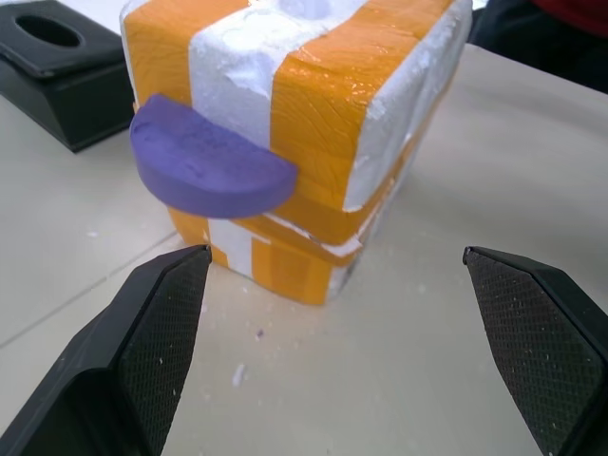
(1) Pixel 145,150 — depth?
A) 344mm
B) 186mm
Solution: B) 186mm
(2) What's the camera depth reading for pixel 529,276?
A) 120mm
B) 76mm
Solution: B) 76mm
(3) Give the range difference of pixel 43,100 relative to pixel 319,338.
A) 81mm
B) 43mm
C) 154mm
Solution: A) 81mm
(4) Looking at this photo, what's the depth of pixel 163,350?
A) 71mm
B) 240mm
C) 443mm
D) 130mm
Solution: A) 71mm
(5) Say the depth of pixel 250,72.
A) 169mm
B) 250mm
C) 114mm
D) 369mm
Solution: A) 169mm
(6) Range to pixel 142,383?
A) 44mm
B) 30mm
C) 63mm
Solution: C) 63mm
